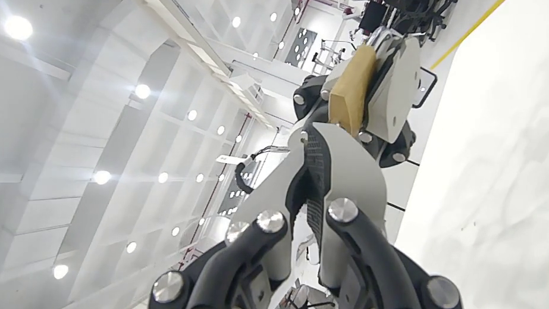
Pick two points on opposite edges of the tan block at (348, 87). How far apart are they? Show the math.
Physical span: about 1.7 cm
Edge pixels: (333, 84), (366, 92)
Span in pixels = sqrt((366 - 333)^2 + (92 - 84)^2) = 34 px
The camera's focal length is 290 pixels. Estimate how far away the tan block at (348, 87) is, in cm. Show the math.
Distance = focal length * physical span / span in pixels = 290 * 1.7 / 34 = 14.5 cm
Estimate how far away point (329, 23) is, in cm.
596.7
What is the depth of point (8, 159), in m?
2.788
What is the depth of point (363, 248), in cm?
7.5
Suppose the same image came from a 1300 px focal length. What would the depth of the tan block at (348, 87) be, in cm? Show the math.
Distance = focal length * physical span / span in pixels = 1300 * 1.7 / 34 = 65.0 cm
